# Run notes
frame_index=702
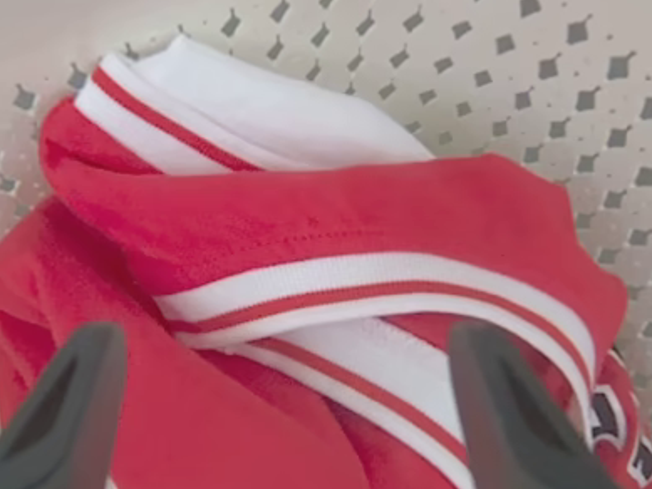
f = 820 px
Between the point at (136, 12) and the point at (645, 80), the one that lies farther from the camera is the point at (645, 80).
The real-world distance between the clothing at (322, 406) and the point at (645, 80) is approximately 4.1 in.
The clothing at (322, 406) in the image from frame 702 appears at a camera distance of 6.8 in.
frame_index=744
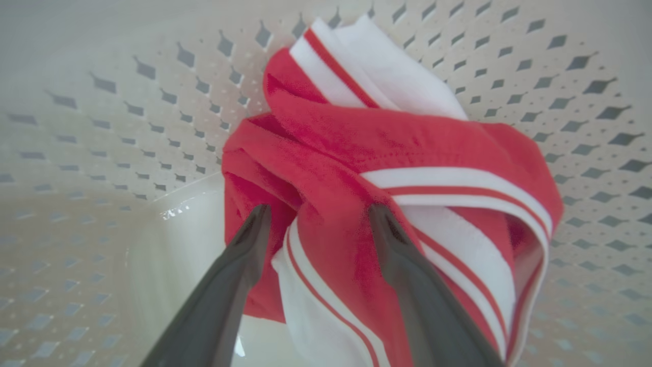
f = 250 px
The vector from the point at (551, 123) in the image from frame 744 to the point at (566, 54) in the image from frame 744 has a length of 1.2 in.
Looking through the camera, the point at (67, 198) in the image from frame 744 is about 4.6 in away.
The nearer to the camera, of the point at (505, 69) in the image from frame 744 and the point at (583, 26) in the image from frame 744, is the point at (583, 26) in the image from frame 744.
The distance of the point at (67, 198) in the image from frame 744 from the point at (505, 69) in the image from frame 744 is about 8.5 in.
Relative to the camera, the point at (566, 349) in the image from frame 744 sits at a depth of 4.8 in.
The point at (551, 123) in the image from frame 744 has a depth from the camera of 4.3 in.
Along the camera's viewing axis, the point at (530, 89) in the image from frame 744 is 4.2 in out.
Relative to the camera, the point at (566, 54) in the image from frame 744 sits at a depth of 3.5 in.
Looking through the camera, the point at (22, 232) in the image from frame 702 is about 7.1 in away.
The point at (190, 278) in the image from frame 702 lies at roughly 6.9 in from the camera.
